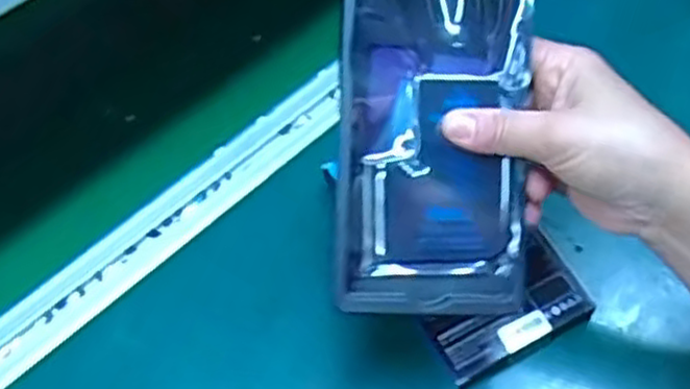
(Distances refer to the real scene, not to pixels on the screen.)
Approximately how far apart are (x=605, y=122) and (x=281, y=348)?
0.226 metres

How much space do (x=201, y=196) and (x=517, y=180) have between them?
23.5 centimetres

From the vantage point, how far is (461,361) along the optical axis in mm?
427

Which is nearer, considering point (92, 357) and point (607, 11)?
point (92, 357)

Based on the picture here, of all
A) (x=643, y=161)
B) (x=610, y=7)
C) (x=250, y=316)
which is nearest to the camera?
(x=643, y=161)

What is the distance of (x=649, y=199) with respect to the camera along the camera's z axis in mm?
347

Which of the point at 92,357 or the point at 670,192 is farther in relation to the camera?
the point at 92,357

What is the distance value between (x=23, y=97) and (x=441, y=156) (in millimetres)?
349

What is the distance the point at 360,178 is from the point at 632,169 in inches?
4.96

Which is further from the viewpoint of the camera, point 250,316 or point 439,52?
point 250,316

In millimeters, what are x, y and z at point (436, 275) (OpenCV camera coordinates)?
(45, 40, 378)

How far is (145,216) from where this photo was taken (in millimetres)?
532

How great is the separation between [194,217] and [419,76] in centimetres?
21.0

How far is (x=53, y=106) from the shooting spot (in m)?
0.599

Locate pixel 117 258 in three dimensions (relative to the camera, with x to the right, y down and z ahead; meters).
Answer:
(-0.143, 0.041, 0.513)

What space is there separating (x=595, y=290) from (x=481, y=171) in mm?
135

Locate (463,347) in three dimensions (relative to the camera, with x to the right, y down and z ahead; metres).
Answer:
(0.066, 0.085, 0.427)

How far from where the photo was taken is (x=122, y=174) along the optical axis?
0.629 meters

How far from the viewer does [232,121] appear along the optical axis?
627 millimetres

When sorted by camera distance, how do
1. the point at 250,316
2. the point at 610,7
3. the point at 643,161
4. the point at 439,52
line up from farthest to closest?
the point at 610,7
the point at 250,316
the point at 439,52
the point at 643,161

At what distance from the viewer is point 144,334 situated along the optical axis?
18.94 inches

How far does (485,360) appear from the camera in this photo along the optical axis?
427 mm

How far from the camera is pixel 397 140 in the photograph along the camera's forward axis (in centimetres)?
38.1
